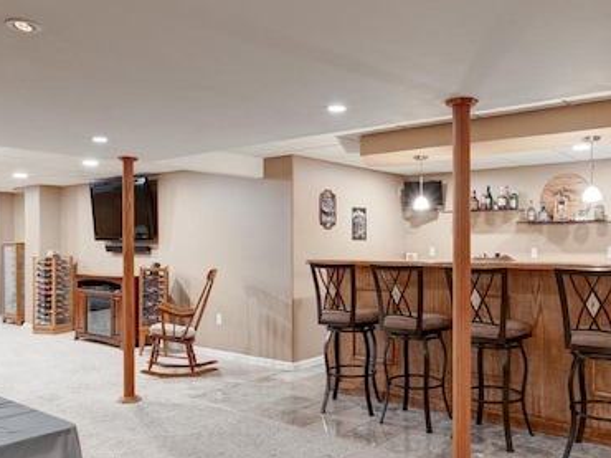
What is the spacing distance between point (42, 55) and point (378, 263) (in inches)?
108

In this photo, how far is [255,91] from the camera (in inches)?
117

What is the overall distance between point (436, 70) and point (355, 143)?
3118mm

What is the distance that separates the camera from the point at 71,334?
8471 mm

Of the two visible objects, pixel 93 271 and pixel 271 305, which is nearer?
pixel 271 305

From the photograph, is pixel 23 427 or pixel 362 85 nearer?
pixel 23 427

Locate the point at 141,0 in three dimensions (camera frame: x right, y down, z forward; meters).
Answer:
(-0.52, -0.72, 1.88)

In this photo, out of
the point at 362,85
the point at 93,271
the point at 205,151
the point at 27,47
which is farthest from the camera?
the point at 93,271

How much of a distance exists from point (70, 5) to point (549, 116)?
3.68 m

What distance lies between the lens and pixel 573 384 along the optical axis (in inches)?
148

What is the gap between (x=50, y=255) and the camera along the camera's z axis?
28.7 ft

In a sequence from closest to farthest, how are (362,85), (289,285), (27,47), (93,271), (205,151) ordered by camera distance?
(27,47)
(362,85)
(205,151)
(289,285)
(93,271)

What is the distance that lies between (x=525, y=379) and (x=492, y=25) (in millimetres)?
2794

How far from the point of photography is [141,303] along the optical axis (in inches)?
295

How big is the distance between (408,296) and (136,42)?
3.27 metres

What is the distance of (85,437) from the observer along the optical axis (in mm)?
4020

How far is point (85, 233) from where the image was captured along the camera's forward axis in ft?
29.0

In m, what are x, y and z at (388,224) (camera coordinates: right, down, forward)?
(1.14, -0.06, 7.68)

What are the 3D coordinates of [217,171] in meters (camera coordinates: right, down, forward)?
(-0.91, -0.59, 6.03)

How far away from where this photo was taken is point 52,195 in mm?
9192

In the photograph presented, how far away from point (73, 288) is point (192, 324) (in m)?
3.35

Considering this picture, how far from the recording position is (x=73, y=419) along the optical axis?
14.7 feet
